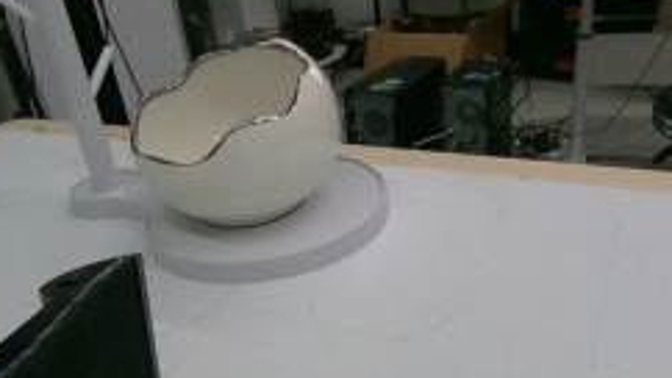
Does the white eggshell-shaped bowl measure wider than 30cm across?
=> No.
Along the viewing direction, how far away is the white eggshell-shaped bowl? Use a full sentence.
=> The camera sees the white eggshell-shaped bowl at a depth of 33.6cm.
